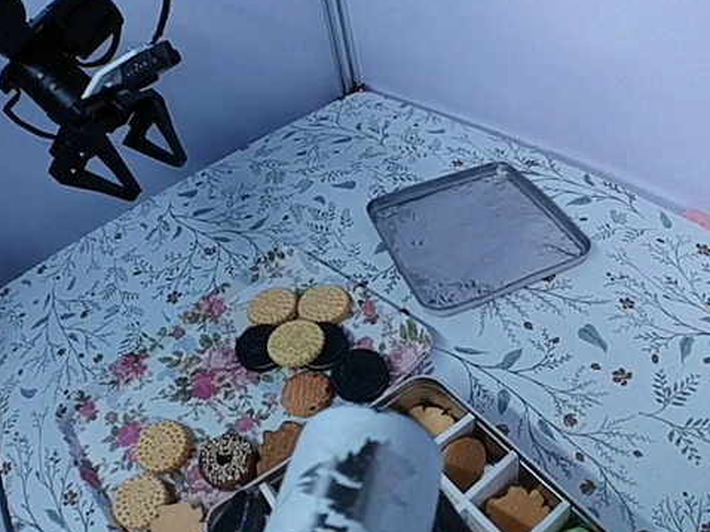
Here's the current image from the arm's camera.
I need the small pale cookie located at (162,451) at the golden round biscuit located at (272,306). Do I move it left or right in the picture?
right
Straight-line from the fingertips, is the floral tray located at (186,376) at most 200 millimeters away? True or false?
false
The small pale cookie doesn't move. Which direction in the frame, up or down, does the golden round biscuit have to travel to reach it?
down
